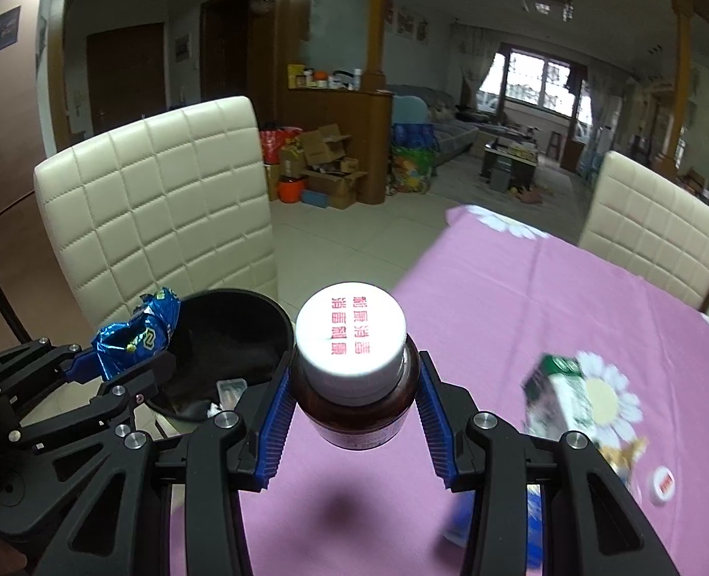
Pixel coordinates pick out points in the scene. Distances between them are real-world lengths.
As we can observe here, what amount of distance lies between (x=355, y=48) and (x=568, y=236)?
8.198 ft

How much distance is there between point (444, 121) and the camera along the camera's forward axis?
13.087ft

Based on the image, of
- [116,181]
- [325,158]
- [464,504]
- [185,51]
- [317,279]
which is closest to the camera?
[464,504]

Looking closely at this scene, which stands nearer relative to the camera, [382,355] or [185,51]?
[382,355]

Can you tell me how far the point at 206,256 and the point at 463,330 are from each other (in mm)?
427

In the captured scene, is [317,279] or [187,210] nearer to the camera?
[187,210]

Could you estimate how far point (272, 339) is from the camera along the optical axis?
43.2 centimetres

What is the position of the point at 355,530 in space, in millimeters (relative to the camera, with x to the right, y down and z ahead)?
(0, 160, 164)

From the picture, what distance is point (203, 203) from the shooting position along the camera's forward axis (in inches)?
18.28

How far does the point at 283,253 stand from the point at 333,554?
1.74 metres

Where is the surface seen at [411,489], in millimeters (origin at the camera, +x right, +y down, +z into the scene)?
(40, 143, 189)

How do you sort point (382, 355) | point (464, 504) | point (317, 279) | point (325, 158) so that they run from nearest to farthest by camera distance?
point (382, 355), point (464, 504), point (317, 279), point (325, 158)

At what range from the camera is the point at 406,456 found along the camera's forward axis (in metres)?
0.21

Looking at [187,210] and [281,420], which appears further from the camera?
[187,210]

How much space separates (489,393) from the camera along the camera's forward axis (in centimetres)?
25.4

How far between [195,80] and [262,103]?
1.25 meters

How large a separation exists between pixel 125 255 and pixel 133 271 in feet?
0.10

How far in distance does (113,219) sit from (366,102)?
6.563 ft

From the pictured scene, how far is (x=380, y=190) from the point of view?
2.33 metres

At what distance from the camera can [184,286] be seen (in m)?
0.49

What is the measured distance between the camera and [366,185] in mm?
2280

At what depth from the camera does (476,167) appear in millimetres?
3444

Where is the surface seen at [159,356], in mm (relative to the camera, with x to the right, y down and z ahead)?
(-108, 38, 149)
